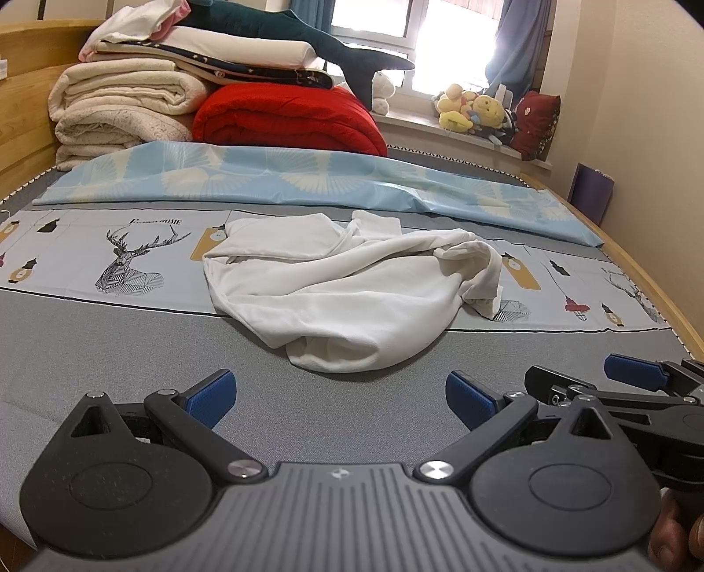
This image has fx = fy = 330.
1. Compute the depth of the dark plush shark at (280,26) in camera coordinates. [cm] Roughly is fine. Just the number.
79
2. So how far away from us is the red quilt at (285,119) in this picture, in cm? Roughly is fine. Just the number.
78
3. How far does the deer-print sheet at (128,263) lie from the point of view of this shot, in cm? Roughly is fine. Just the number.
46
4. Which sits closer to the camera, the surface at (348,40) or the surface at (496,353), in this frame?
surface at (496,353)
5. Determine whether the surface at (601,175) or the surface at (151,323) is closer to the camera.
surface at (151,323)
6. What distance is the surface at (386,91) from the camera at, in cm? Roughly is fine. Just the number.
127
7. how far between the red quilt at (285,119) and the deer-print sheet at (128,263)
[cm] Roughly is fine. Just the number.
57
